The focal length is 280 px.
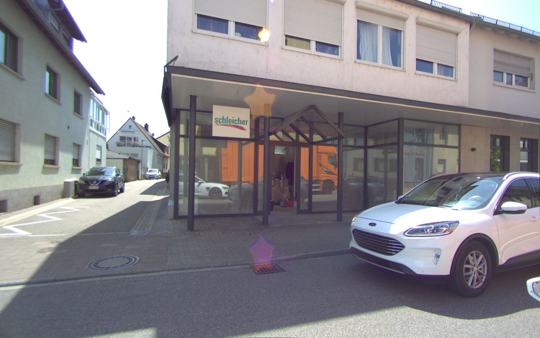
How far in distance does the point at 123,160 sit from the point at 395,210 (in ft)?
105

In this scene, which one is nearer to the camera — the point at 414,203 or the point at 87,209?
the point at 414,203

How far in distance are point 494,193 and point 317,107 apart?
14.8ft

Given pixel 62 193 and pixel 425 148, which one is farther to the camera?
pixel 62 193

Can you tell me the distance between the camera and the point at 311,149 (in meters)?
9.90

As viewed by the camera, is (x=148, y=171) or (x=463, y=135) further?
(x=148, y=171)

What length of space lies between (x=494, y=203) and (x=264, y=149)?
506 cm

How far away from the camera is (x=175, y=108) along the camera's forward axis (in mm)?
8409

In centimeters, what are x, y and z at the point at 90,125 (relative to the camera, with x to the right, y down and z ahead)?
(-1236, -299, 1887)

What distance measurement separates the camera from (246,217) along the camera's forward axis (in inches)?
342

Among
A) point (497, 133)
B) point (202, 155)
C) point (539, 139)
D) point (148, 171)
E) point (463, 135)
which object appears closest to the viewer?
point (202, 155)

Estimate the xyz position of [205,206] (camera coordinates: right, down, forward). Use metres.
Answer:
(-2.12, 1.07, 8.83)

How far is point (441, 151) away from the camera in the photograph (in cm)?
1003

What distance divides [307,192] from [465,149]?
610 centimetres

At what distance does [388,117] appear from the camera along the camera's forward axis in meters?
9.51

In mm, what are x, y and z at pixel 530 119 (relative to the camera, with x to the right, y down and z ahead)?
(9007, -1725, 9654)

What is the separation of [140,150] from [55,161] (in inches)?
1199

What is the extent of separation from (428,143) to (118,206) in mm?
11600

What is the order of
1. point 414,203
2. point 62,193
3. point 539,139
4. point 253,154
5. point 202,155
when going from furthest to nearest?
point 62,193, point 539,139, point 253,154, point 202,155, point 414,203

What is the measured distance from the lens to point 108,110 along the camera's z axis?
925 inches

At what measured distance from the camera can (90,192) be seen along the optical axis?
1557 centimetres

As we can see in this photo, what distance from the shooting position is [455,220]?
385 cm

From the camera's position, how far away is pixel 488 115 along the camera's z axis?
29.5 feet
